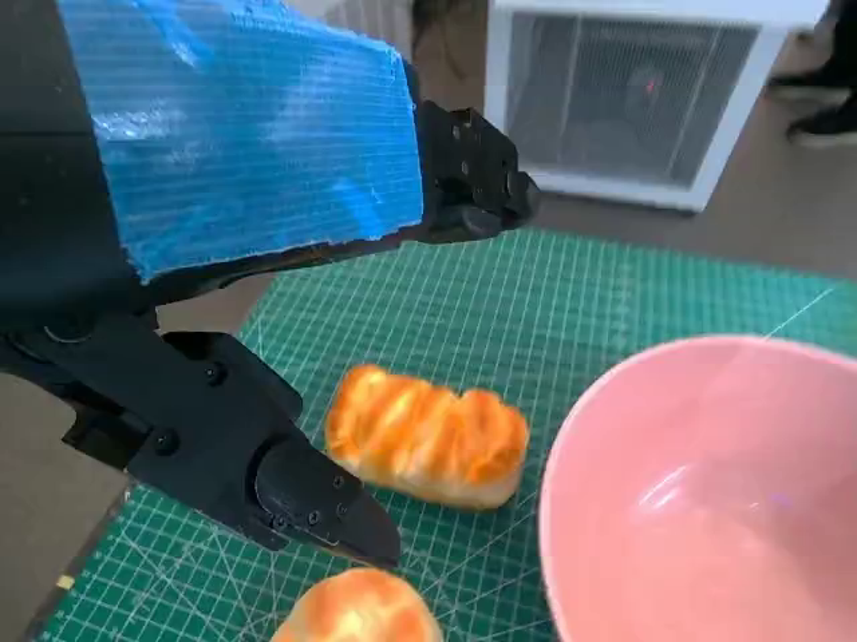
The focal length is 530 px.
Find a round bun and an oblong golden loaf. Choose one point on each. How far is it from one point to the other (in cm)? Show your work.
Round bun: pixel (355, 611), depth ≈ 21.6 cm
Oblong golden loaf: pixel (426, 436), depth ≈ 27.2 cm
Difference across the image ≈ 6.8 cm
Depth difference = 27.2 − 21.6 = 5.6 cm
Total distance = √(difference across the image² + depth difference²) = √(6.8² + 5.6²) = 8.8 cm
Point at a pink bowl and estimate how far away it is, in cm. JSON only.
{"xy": [710, 496], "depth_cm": 27.2}
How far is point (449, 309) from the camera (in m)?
0.38
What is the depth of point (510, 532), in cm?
27.9
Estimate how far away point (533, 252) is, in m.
0.41
